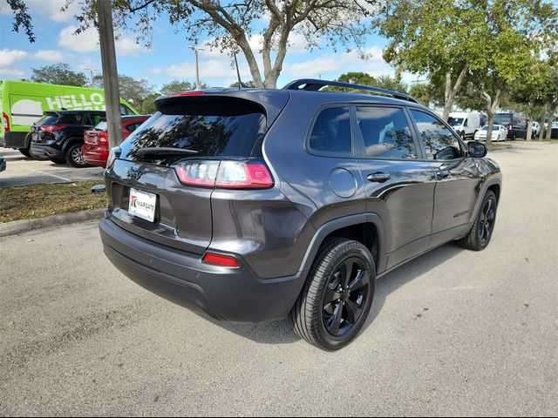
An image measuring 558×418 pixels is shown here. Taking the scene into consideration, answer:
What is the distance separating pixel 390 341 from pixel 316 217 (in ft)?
3.77

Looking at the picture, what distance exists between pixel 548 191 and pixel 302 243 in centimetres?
977

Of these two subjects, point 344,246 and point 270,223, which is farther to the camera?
point 344,246

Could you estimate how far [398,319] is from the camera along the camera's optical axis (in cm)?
310

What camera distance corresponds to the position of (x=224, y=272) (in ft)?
6.91

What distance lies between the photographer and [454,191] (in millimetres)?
3887

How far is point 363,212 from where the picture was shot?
2.69 metres

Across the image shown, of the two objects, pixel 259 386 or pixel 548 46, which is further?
pixel 548 46

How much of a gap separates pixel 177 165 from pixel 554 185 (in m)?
11.5

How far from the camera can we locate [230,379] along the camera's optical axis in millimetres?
2346

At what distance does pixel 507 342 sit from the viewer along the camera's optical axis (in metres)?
2.79

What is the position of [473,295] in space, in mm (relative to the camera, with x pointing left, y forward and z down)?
(-1785, 3570, 795)

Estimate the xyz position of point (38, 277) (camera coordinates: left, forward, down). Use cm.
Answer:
(230, 374, 66)

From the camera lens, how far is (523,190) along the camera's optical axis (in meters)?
9.66

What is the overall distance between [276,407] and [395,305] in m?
1.59

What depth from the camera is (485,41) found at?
619 inches

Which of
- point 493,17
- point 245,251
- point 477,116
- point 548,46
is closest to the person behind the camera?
point 245,251

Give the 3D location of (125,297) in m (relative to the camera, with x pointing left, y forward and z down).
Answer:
(1.32, 3.36, 0.76)

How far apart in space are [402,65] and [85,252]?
17.0 meters

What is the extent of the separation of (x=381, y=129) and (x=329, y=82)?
0.56 meters

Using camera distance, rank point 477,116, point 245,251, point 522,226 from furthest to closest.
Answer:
point 477,116 → point 522,226 → point 245,251

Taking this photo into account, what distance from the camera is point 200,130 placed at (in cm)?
248

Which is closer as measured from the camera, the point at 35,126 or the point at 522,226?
the point at 522,226
